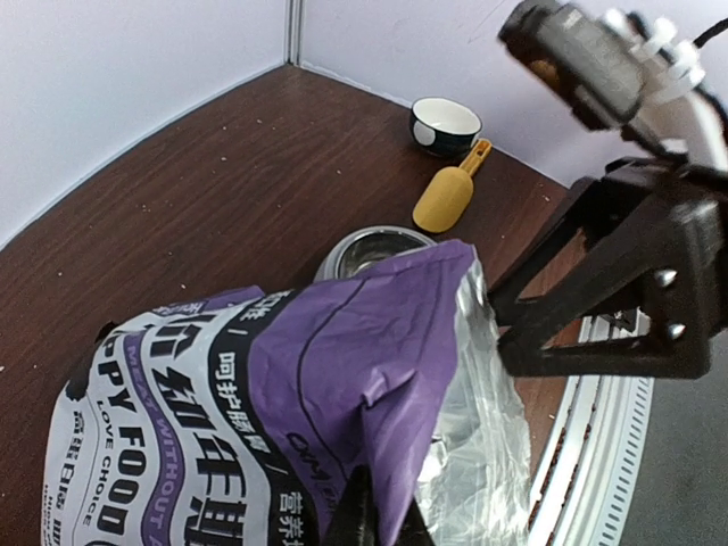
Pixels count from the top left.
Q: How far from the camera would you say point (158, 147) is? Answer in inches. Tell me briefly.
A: Depth: 20 in.
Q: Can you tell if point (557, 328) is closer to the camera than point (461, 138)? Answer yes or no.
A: yes
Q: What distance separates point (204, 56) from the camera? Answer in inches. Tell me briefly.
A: Estimated at 22 in.
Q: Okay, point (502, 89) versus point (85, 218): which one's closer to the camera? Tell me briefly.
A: That's point (85, 218).
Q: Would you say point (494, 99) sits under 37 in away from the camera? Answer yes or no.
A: yes
